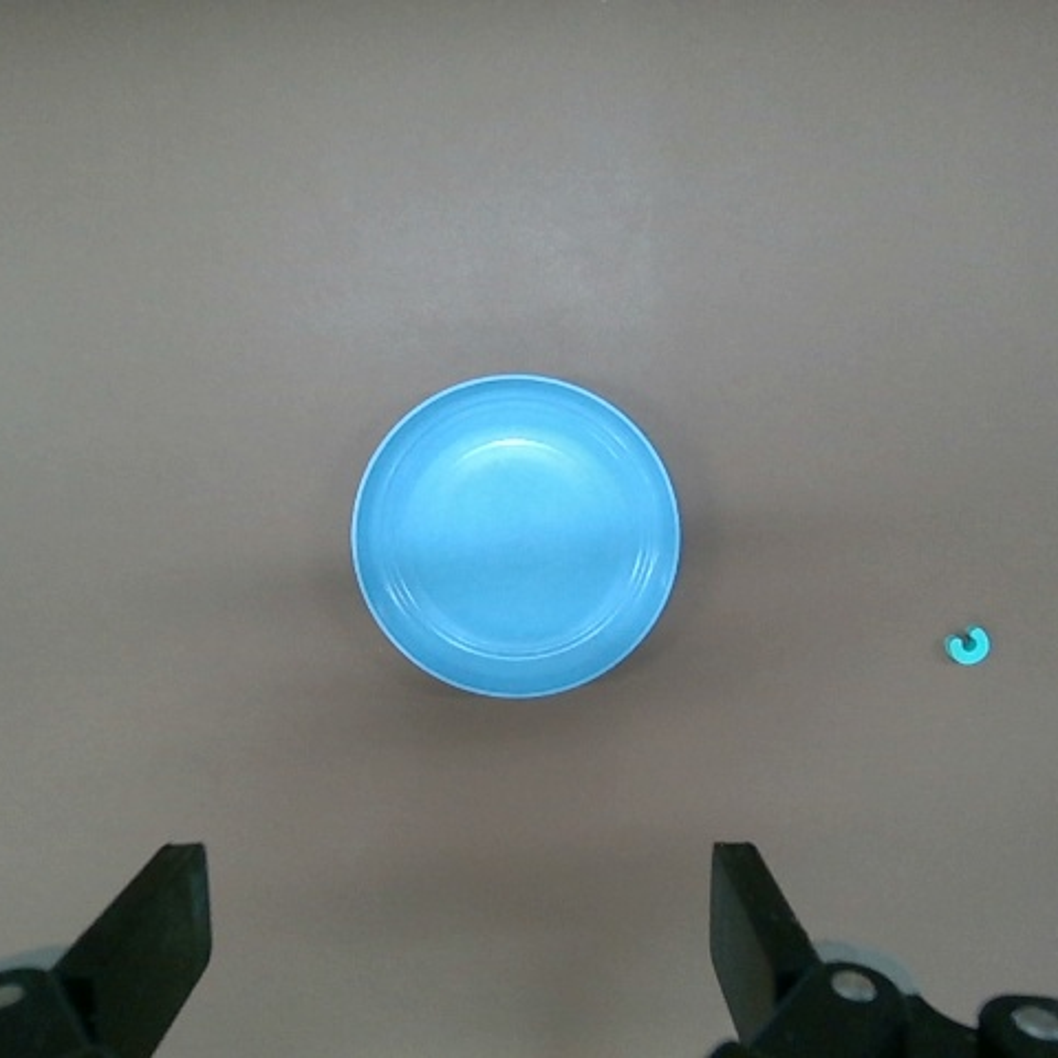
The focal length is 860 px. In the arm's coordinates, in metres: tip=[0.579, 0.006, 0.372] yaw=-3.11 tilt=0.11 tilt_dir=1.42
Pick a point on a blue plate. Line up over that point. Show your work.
Blue plate: at (516, 519)
Going straight down, the gripper lands at: (511, 520)
Offset right in the picture ~ 0.003 m
Offset up in the picture ~ 0.000 m
Picture right, in the arm's axes = (cos(yaw), sin(yaw)) = (cos(-3.11), sin(-3.11)) = (-1.000, -0.032)
Picture up, in the arm's axes = (-sin(yaw), cos(yaw)) = (0.032, -1.000)
Move = offset right * picture right + offset up * picture up = 0.003 * (-1.000, -0.032) + 0.000 * (0.032, -1.000) = (-0.003, 0.000) m
Target = tip + move = (0.579, 0.006) + (-0.003, 0.000) = (0.576, 0.006) m
Length of the move = sqrt((-0.003)**2 + 0.000**2) = 0.003 m
Lined up before the move (within 0.02 m)? 0.003 < 0.02, so yes
